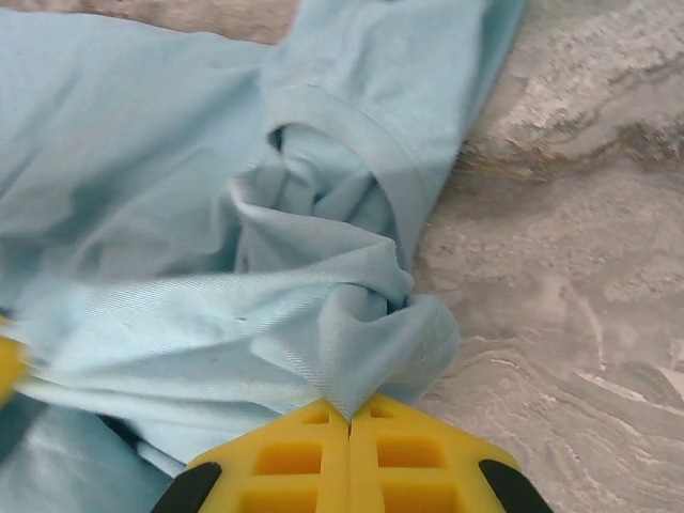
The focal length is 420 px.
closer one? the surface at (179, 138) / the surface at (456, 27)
The surface at (456, 27).
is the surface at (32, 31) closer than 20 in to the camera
Yes
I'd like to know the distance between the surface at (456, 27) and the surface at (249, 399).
roughly 6.5 in
